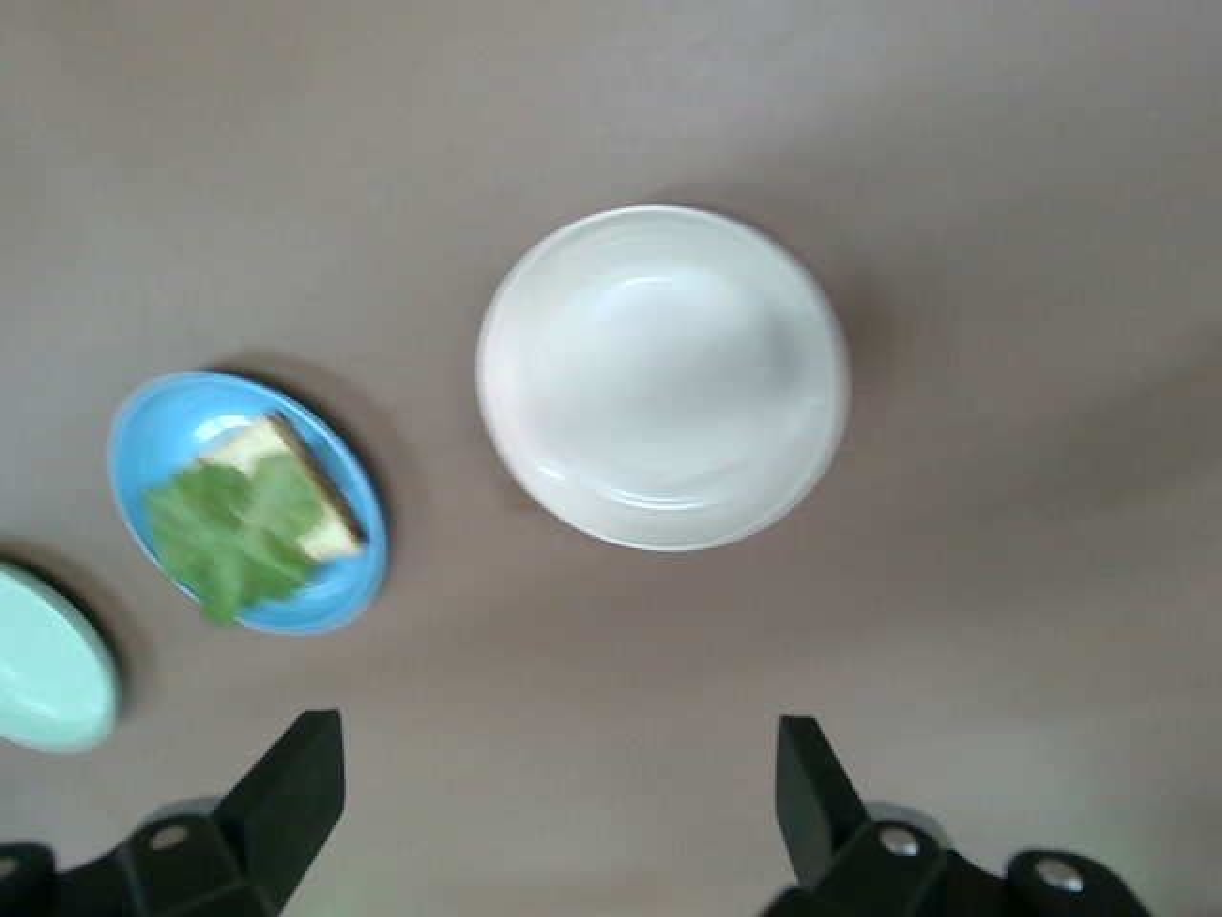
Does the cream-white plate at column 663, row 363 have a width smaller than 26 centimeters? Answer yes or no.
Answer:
Yes
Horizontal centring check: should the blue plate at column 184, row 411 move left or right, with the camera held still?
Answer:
Right
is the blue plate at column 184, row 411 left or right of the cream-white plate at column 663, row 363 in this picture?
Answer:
Left
